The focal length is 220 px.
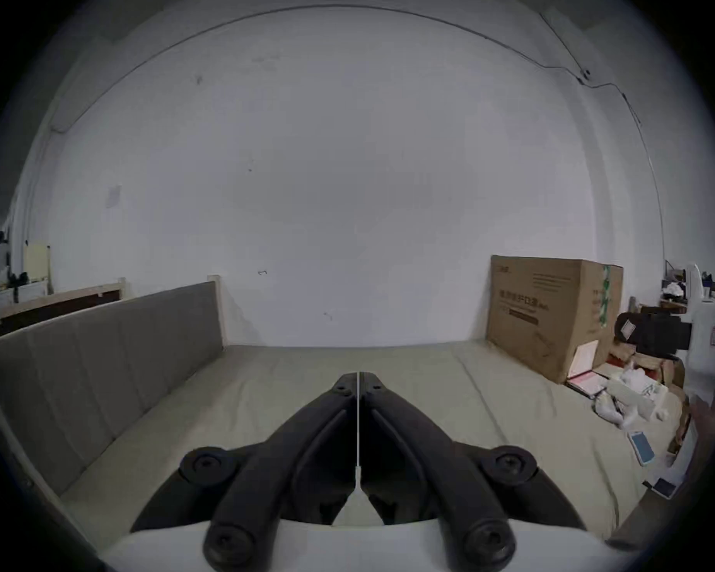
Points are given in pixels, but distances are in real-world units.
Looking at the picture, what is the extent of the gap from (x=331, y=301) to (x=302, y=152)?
30.77 inches

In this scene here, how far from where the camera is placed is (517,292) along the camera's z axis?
906 mm

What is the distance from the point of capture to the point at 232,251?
1009 mm

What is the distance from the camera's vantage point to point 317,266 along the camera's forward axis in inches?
41.56

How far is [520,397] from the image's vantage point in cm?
55.9

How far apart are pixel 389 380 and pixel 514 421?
46.9 cm

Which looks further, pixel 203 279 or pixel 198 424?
pixel 203 279

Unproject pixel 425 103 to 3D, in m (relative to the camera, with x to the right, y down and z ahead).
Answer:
(0.404, -1.081, 0.969)

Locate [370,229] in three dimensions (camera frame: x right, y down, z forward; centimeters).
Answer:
(6.4, -27.7, 105.2)

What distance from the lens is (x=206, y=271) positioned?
100.5 cm

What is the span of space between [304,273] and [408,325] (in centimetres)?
59.6

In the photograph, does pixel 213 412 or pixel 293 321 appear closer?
pixel 213 412

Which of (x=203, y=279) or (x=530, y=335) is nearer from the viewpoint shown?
(x=530, y=335)

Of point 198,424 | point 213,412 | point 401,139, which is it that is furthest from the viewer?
point 401,139

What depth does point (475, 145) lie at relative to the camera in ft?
3.344

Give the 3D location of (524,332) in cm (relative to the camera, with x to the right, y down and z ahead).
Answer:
(79.4, 22.2, 83.4)

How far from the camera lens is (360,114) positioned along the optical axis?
3.154ft

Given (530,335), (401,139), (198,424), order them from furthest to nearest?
(401,139) → (530,335) → (198,424)

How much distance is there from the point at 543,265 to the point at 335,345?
1069mm

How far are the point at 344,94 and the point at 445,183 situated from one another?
0.773m

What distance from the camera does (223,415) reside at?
50.5cm

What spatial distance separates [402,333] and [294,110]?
53.93 inches

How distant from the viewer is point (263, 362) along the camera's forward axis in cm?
89.5
